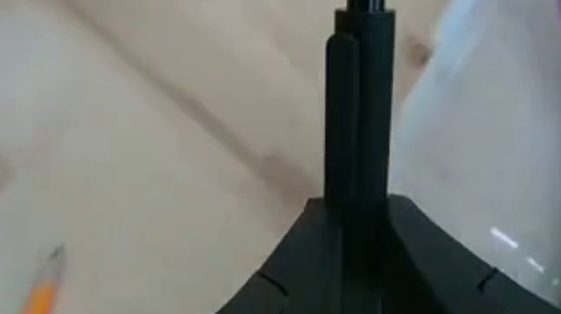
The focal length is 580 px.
[request] How far is pixel (236, 8) from where the picture was taken in metres?
[reply] Around 0.219 m.
[request] How far would I have to move to get from pixel (527, 107) to pixel (208, 2) in a straight line in metres?
[reply] About 0.124 m.
[request] distance from camera to pixel (436, 57) in metres?
[reply] About 0.208 m.
[request] Depth of pixel (527, 107) from the viewer in metres?
[reply] 0.201 m or so.
[request] Length of the straight line joining pixel (236, 8) and pixel (293, 125) in metres?
[reply] 0.050 m
[request] How far is pixel (293, 125) from where the picture was taken in metres?
[reply] Roughly 0.210 m.
[request] More than 0.09 m between the camera and pixel (208, 2)?
[reply] yes
[request] Less than 0.5 m between the lens and pixel (177, 186)?
[reply] yes
